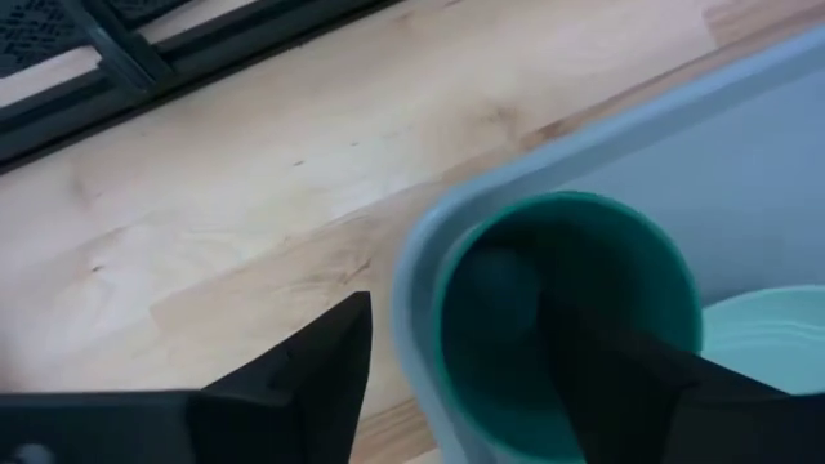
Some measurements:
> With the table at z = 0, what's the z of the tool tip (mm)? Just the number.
116
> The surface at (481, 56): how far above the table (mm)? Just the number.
0
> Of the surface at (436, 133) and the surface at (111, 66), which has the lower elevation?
surface at (436, 133)
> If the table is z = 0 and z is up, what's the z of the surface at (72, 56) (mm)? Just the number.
15
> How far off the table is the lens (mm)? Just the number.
226
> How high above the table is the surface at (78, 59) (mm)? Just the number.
16
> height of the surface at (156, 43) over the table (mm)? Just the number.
16
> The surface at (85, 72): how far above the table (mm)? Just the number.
19
